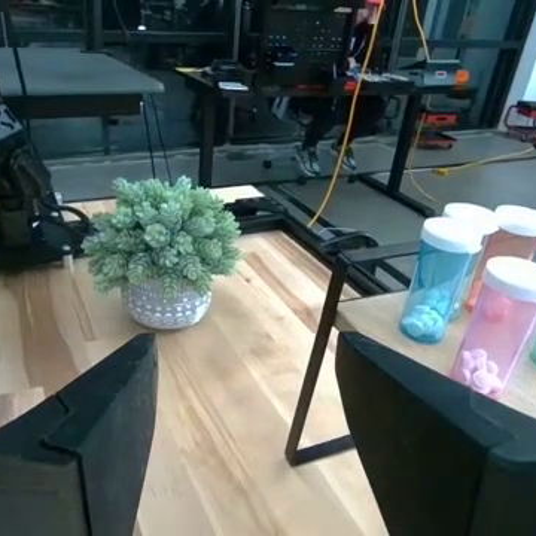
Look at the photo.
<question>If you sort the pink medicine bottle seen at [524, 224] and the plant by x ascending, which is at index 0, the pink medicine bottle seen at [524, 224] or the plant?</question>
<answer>the plant</answer>
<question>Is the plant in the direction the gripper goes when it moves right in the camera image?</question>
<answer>no</answer>
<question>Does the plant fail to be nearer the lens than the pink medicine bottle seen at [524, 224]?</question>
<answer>yes</answer>
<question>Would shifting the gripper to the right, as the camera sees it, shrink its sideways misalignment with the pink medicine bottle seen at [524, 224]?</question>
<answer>yes</answer>
